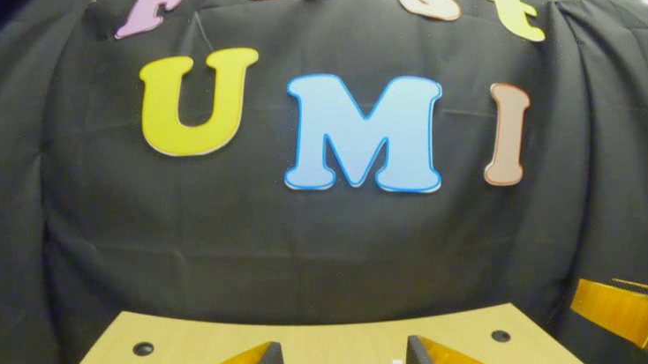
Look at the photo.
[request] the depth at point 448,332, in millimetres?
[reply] Roughly 578mm from the viewpoint.
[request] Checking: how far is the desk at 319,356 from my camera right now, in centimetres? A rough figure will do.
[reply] 50cm, roughly.
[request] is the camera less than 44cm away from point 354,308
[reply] No.
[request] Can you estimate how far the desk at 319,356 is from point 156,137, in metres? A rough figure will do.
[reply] Around 0.71m, point to point.
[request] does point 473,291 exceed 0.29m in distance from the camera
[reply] Yes.
